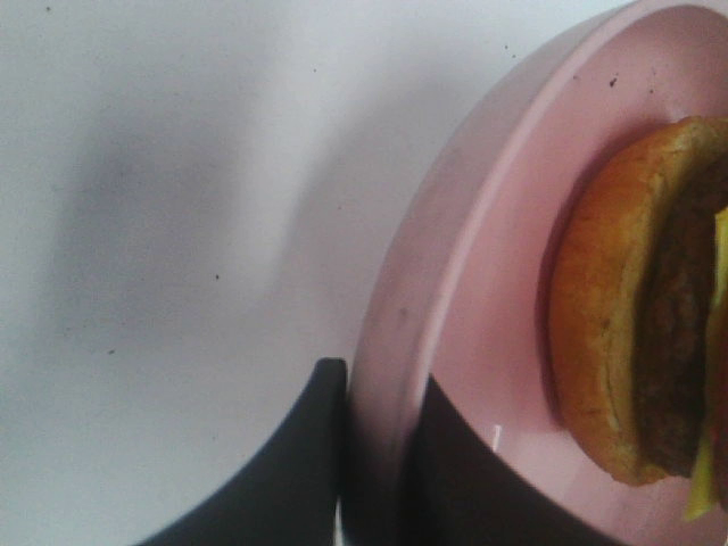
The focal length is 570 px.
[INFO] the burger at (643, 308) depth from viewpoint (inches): 5.7
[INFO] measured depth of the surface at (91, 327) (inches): 5.4
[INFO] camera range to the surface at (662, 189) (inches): 5.8
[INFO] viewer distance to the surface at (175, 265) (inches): 5.8
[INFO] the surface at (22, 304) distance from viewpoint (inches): 5.0
